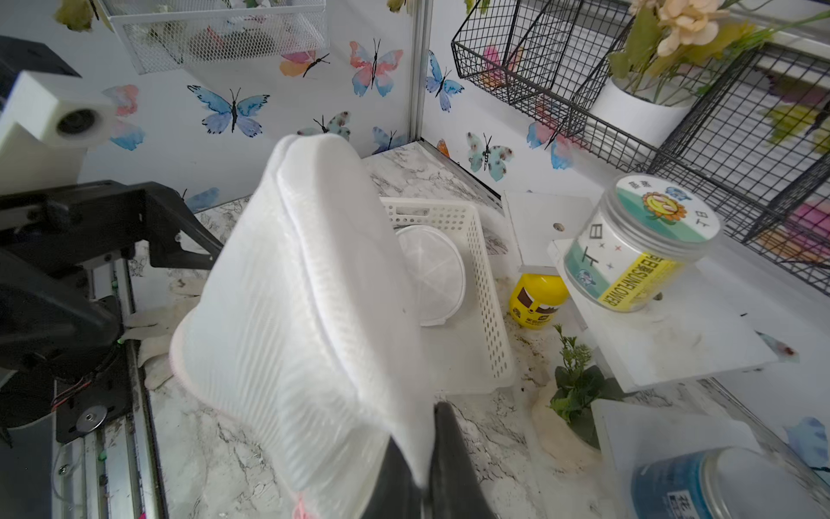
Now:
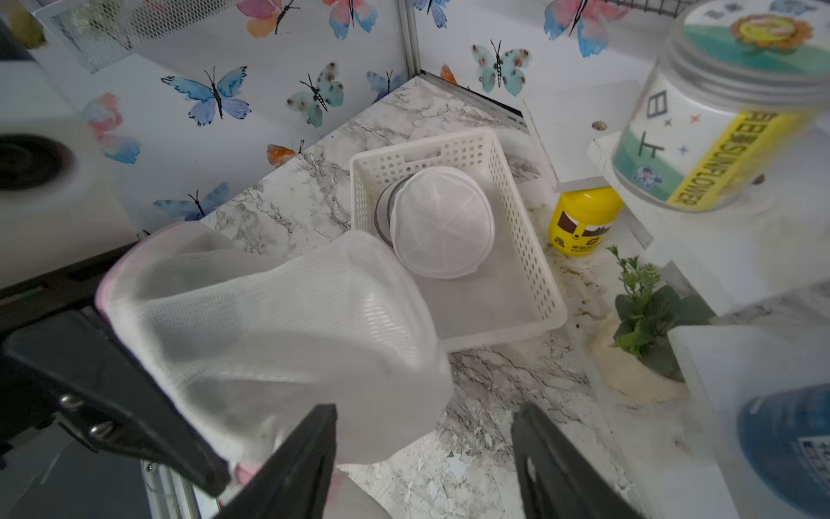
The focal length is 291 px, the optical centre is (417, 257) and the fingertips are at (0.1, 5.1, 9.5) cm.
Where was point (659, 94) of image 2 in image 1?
[598, 225]
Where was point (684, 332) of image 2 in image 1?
[602, 404]
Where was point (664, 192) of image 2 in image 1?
[596, 292]
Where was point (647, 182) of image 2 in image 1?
[586, 282]
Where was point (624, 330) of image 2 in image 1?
[559, 396]
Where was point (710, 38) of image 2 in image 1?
[629, 200]
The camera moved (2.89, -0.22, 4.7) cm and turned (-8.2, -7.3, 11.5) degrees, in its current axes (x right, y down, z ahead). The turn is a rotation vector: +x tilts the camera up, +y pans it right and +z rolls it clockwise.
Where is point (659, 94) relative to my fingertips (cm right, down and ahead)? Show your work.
Match in image 1: (598, 225)
Lens distortion: small, but non-square pixels can throw off triangulation
Depth ≈ 17.3 cm
Right of the camera ≈ 14.5 cm
Down from the camera ≈ -9.1 cm
From the fingertips = (right, down, depth) − fingertips = (14.5, -9.1, 17.3) − (0.1, 5.1, 9.5) = (14.4, -14.2, 7.8) cm
Would closing now pinch that exact spot? no
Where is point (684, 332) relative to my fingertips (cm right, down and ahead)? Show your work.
Match in image 1: (602, 404)
Lens distortion: small, but non-square pixels can throw off triangulation
Depth ≈ 22.8 cm
Right of the camera ≈ 21.0 cm
Down from the camera ≈ 5.5 cm
From the fingertips = (right, down, depth) − fingertips = (21.0, 5.5, 22.8) − (0.1, 5.1, 9.5) = (20.9, 0.4, 13.3) cm
Would closing now pinch that exact spot? no
